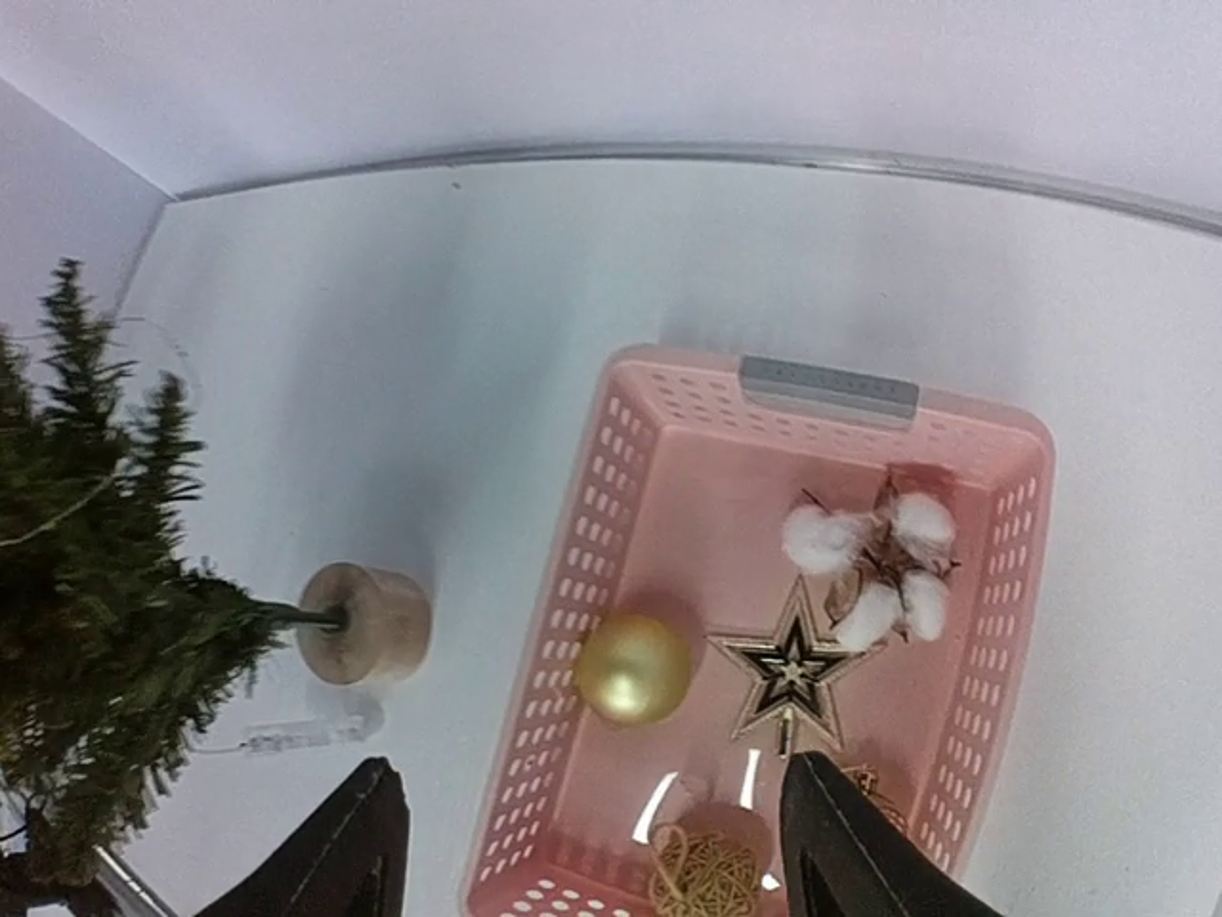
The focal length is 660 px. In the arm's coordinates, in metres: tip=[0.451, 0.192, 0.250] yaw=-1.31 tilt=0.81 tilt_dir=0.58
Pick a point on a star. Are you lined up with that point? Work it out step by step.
Star: at (787, 673)
Where the gripper would land if lowered vertically: (746, 695)
Error right in the image ~ 0.022 m
Error up in the image ~ 0.011 m
Image right, in the arm's axes = (cos(yaw), sin(yaw)) = (cos(-1.31), sin(-1.31)) = (0.258, -0.966)
Image up, in the arm's axes = (-sin(yaw), cos(yaw)) = (0.966, 0.258)
Move = error right * image right + error up * image up = 0.022 * (0.258, -0.966) + 0.011 * (0.966, 0.258) = (0.016, -0.018) m
New position = tip + move = (0.451, 0.192) + (0.016, -0.018) = (0.467, 0.174) m
Length of the move = sqrt(0.016**2 + (-0.018)**2) = 0.024 m
Lined up (within 0.02 m)? 0.024 >= 0.02, so no
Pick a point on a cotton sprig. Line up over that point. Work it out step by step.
Cotton sprig: at (869, 564)
Where the gripper would land if lowered vertically: (746, 695)
Error right in the image ~ 0.067 m
Error up in the image ~ 0.063 m
Image right, in the arm's axes = (cos(yaw), sin(yaw)) = (cos(-1.31), sin(-1.31)) = (0.258, -0.966)
Image up, in the arm's axes = (-sin(yaw), cos(yaw)) = (0.966, 0.258)
Move = error right * image right + error up * image up = 0.067 * (0.258, -0.966) + 0.063 * (0.966, 0.258) = (0.078, -0.048) m
New position = tip + move = (0.451, 0.192) + (0.078, -0.048) = (0.529, 0.144) m
Length of the move = sqrt(0.078**2 + (-0.048)**2) = 0.092 m
Lined up already (within 0.02 m)? 0.092 >= 0.02, so no
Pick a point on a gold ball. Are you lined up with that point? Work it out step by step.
Gold ball: at (632, 665)
Where the gripper would land if lowered vertically: (746, 695)
Error right in the image ~ -0.049 m
Error up in the image ~ 0.018 m
Image right, in the arm's axes = (cos(yaw), sin(yaw)) = (cos(-1.31), sin(-1.31)) = (0.258, -0.966)
Image up, in the arm's axes = (-sin(yaw), cos(yaw)) = (0.966, 0.258)
Move = error right * image right + error up * image up = -0.049 * (0.258, -0.966) + 0.018 * (0.966, 0.258) = (0.005, 0.052) m
New position = tip + move = (0.451, 0.192) + (0.005, 0.052) = (0.456, 0.244) m
Length of the move = sqrt(0.005**2 + 0.052**2) = 0.052 m
Lined up (within 0.02 m)? 0.052 >= 0.02, so no
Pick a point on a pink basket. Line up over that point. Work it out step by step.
Pink basket: at (583, 574)
Where the gripper would land if lowered vertically: (746, 695)
Error right in the image ~ -0.071 m
Error up in the image ~ 0.063 m
Image right, in the arm's axes = (cos(yaw), sin(yaw)) = (cos(-1.31), sin(-1.31)) = (0.258, -0.966)
Image up, in the arm's axes = (-sin(yaw), cos(yaw)) = (0.966, 0.258)
Move = error right * image right + error up * image up = -0.071 * (0.258, -0.966) + 0.063 * (0.966, 0.258) = (0.043, 0.085) m
New position = tip + move = (0.451, 0.192) + (0.043, 0.085) = (0.494, 0.277) m
Length of the move = sqrt(0.043**2 + 0.085**2) = 0.095 m
Lined up already (within 0.02 m)? 0.095 >= 0.02, so no
